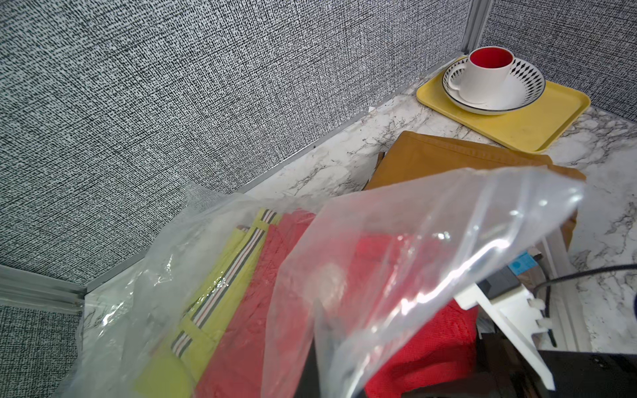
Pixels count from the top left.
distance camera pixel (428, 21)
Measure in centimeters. 56.3cm
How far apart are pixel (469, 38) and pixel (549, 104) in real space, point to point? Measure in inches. 12.6in
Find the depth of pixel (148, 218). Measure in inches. 18.9in
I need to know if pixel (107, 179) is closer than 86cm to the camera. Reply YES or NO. YES
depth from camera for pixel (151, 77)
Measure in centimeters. 35.3cm
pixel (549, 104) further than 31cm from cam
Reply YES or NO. YES
